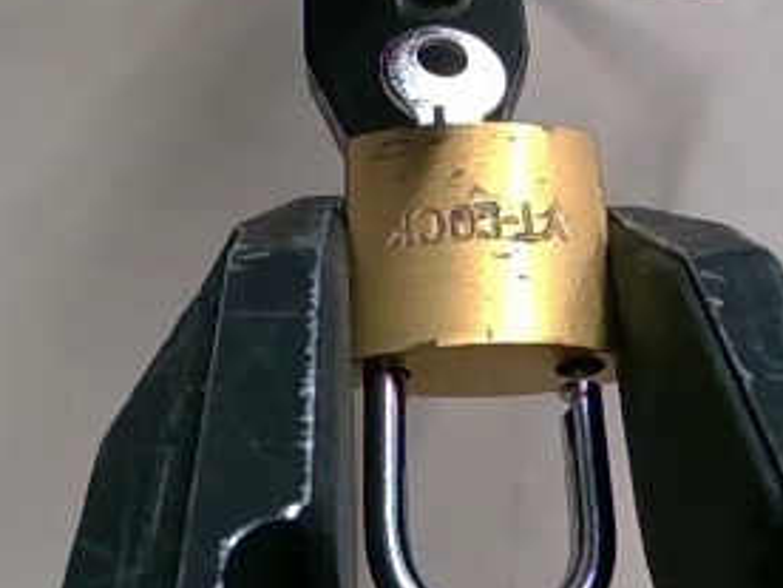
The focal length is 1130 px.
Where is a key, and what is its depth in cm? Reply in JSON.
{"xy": [443, 83], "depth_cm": 11.5}
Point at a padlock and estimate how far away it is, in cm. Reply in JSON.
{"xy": [475, 257], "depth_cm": 9.7}
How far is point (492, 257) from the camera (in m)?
0.097
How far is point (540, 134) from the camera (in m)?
0.105
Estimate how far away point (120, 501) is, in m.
0.065
